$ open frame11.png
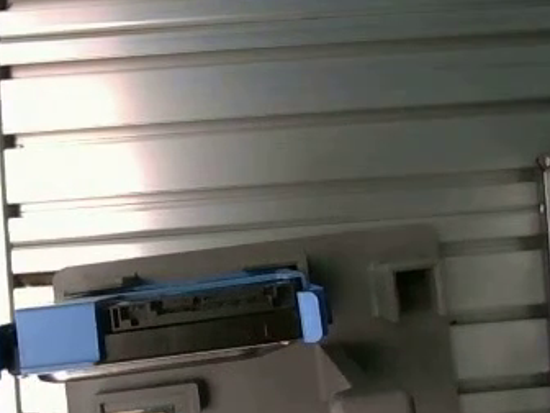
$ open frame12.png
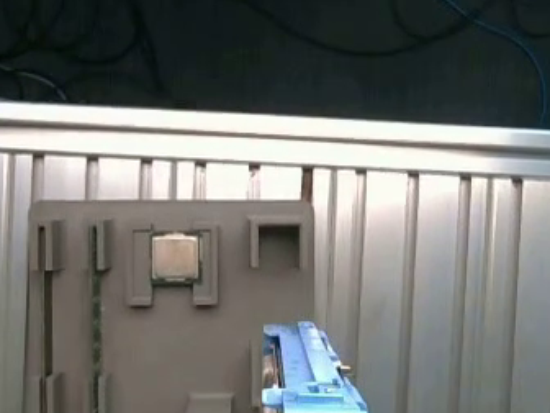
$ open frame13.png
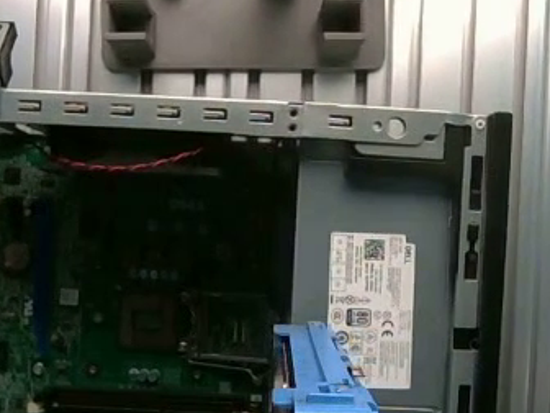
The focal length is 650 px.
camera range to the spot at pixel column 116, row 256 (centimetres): 45.9
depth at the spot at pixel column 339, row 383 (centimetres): 17.1
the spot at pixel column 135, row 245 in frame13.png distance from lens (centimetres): 45.9
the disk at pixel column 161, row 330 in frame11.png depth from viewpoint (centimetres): 21.3
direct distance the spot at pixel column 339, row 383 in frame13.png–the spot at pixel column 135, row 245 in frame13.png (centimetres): 31.2
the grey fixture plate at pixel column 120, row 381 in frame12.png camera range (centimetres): 46.6
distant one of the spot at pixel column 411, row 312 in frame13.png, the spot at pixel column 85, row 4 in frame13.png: spot at pixel column 85, row 4 in frame13.png
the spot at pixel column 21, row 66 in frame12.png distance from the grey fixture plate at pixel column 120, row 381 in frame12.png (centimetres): 102.0
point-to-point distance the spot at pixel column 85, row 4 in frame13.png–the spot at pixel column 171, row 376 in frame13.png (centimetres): 28.0
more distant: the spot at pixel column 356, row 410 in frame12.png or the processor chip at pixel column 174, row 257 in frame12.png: processor chip at pixel column 174, row 257 in frame12.png
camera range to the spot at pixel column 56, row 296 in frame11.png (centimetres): 35.8
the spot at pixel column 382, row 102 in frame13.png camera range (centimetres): 48.5
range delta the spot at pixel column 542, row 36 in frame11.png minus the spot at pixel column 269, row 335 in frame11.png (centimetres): 16.8
